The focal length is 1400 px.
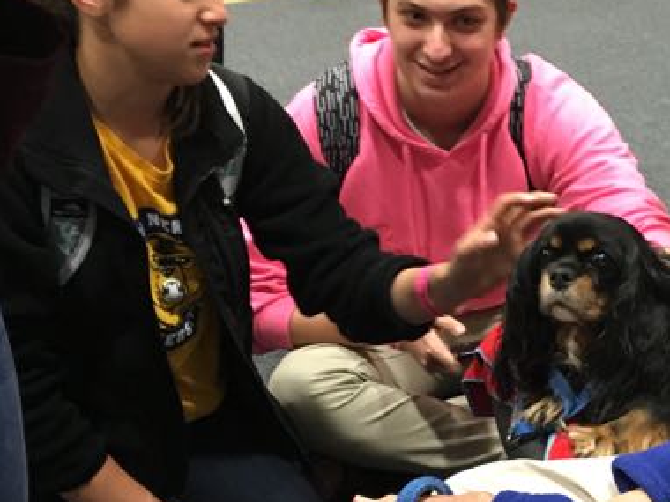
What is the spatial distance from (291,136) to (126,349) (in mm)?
413

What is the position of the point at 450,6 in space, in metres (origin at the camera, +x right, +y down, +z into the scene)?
(0.19, -0.40, 2.30)

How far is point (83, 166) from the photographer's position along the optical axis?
1.83 m

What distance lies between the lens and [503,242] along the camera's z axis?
70.3 inches

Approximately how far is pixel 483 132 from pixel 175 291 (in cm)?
69

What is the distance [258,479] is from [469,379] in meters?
0.40

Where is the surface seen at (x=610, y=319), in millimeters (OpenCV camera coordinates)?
(389, 96, 1951)

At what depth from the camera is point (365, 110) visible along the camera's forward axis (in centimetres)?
246

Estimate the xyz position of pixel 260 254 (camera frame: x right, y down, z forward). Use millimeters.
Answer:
(-124, 7, 2391)

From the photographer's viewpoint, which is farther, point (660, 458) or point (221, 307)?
point (221, 307)

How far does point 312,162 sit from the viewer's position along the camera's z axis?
2123 mm

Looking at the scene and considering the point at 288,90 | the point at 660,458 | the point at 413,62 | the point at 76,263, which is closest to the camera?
the point at 660,458

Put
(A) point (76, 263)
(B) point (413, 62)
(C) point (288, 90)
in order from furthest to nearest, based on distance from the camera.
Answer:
(C) point (288, 90) > (B) point (413, 62) > (A) point (76, 263)

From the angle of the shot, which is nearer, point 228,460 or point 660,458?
point 660,458

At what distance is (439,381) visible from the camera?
2.49 m

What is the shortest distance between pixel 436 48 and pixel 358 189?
31 cm

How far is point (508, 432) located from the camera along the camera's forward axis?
2125 millimetres

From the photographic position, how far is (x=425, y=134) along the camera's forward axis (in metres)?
2.45

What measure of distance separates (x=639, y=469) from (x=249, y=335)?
2.89 ft

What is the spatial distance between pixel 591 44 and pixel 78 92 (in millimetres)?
3783

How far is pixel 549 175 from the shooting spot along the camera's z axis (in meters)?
2.47

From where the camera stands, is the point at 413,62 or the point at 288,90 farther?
the point at 288,90

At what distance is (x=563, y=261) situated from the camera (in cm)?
194
